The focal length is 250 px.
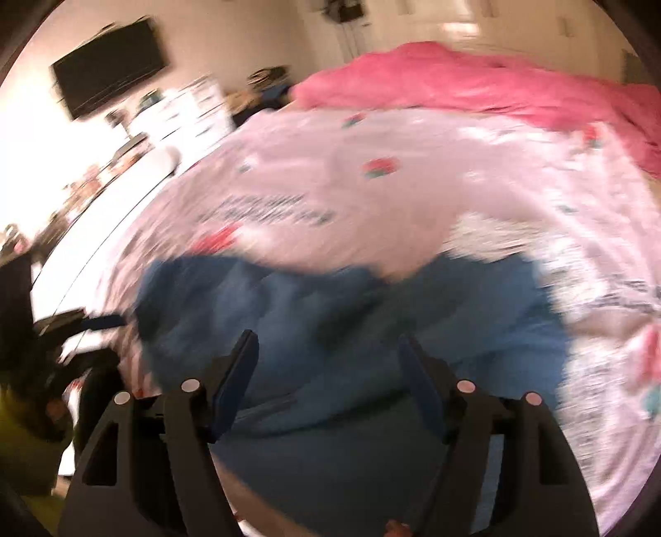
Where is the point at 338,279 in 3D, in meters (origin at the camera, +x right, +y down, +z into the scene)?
(0.009, 0.008, 0.238)

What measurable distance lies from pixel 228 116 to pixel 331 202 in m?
1.552

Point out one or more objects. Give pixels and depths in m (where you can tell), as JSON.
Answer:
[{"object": "wall TV", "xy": [112, 66]}, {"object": "pants", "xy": [351, 331], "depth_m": 0.200}]

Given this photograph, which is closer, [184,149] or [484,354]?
[484,354]

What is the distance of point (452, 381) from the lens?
0.074 m

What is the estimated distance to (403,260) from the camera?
0.255 metres

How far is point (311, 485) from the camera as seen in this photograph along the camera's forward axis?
130 millimetres

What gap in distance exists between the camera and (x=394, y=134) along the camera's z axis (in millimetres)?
453

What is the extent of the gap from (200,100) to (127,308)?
1466 mm

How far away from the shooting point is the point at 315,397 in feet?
0.560

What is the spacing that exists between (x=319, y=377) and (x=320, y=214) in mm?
221

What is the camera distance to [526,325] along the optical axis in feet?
0.517

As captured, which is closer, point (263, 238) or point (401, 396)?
point (401, 396)

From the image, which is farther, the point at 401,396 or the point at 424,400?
the point at 401,396

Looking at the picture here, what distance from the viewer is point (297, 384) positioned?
0.185 metres

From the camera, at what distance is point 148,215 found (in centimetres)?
52.4

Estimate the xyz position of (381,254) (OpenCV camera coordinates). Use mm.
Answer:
(58, -19, 268)

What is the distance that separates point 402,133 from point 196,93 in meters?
1.413
